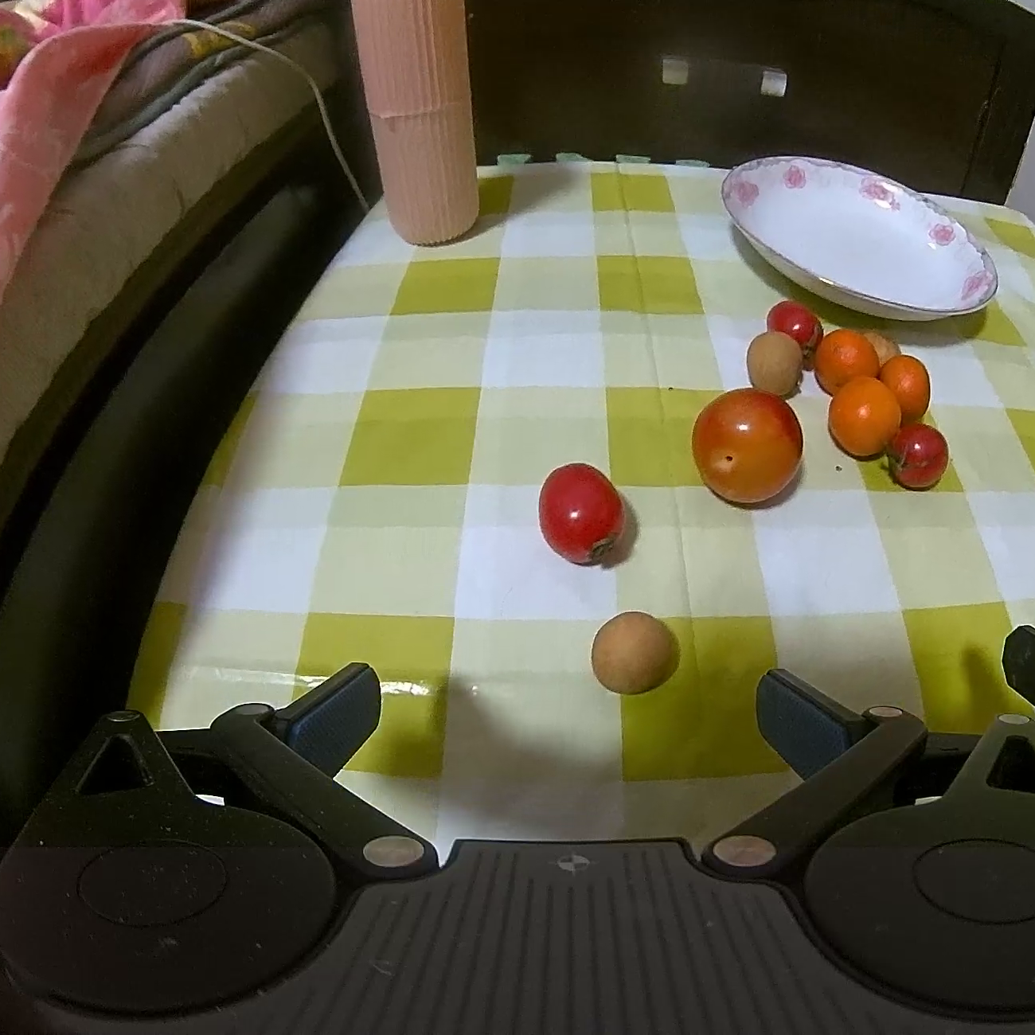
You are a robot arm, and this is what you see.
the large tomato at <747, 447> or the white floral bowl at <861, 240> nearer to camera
The large tomato.

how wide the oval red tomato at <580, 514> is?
Approximately 3.3 cm.

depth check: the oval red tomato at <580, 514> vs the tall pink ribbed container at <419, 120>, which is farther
The tall pink ribbed container.

